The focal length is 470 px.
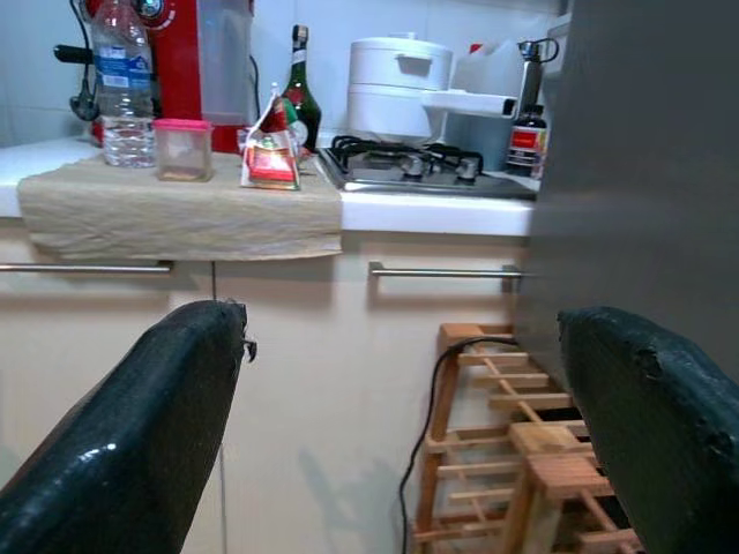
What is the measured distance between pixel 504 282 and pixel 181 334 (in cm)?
56.7

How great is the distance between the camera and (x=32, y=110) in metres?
0.917

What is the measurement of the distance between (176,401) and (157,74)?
0.800m

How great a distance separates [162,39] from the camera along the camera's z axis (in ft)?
2.334

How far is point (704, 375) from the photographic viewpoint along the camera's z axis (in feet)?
0.216

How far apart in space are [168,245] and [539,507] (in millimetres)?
436

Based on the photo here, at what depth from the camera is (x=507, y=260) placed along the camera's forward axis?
23.26 inches

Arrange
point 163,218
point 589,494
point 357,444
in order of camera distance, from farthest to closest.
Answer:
point 357,444 > point 163,218 > point 589,494

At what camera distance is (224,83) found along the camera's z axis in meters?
0.781

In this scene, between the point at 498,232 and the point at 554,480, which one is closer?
the point at 554,480

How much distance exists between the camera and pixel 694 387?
6.4cm

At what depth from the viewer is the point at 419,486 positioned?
0.701 metres

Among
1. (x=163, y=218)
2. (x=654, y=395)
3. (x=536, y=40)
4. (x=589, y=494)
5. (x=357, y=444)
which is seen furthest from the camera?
(x=536, y=40)

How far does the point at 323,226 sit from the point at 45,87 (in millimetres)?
759

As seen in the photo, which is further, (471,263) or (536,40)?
(536,40)

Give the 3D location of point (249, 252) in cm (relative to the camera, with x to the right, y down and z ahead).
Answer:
(-12.6, -2.1, 51.2)

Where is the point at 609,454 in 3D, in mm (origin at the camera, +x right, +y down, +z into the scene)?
(44, 33, 83)

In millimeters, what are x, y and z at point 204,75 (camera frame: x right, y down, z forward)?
(-259, -317, 755)

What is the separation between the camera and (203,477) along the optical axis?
79 mm

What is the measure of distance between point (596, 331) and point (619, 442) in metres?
0.019

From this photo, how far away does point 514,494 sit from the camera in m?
0.428

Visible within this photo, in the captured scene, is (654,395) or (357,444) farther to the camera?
(357,444)

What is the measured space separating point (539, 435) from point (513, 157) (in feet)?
2.011
